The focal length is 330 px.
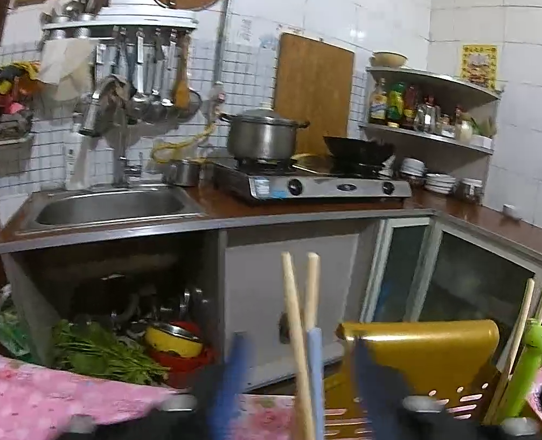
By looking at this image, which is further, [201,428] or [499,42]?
[499,42]

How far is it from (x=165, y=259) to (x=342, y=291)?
0.702 m

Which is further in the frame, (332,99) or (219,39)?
(332,99)

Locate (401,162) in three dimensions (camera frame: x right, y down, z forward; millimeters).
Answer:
(736, -345, 1794)

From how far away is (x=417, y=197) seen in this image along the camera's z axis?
4.786 feet

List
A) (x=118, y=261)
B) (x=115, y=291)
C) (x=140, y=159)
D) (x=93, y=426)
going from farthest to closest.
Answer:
(x=140, y=159) > (x=115, y=291) > (x=118, y=261) > (x=93, y=426)

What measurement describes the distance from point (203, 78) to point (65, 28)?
24.06 inches

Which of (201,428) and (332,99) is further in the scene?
(332,99)

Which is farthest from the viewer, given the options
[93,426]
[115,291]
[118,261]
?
[115,291]

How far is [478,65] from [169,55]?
162.6cm

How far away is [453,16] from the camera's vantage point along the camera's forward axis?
62.42 inches

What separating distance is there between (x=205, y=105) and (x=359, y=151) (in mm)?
644

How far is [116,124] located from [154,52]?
0.308m

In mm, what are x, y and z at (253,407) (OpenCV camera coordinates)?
(-20, 180, 287)

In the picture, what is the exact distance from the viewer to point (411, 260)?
4.314 feet

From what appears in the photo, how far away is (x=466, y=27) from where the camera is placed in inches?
59.99

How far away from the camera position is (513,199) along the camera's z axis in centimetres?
141.1

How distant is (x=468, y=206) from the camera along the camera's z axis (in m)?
1.454

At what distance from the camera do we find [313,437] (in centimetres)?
13.2

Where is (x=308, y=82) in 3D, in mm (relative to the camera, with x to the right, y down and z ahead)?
(164, -652, 1466)

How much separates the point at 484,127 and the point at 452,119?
0.615 ft

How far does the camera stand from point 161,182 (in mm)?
1225

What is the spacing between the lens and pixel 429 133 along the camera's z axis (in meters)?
1.487
